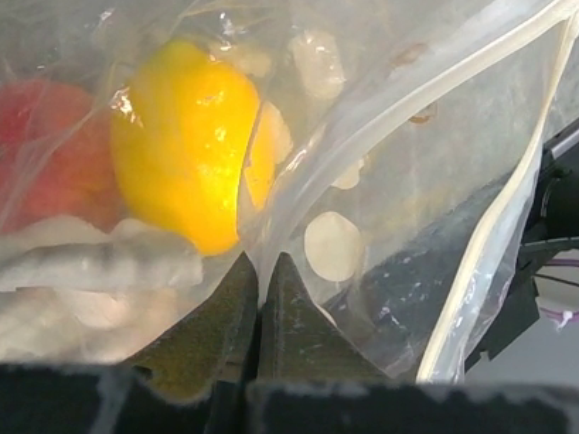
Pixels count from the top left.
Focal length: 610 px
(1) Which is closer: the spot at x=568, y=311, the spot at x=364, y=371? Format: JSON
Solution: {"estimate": "spot at x=364, y=371"}
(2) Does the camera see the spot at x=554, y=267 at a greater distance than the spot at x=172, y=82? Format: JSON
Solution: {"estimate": true}
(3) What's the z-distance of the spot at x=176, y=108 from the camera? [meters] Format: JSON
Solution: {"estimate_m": 0.216}
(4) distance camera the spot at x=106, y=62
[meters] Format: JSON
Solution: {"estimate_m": 0.315}
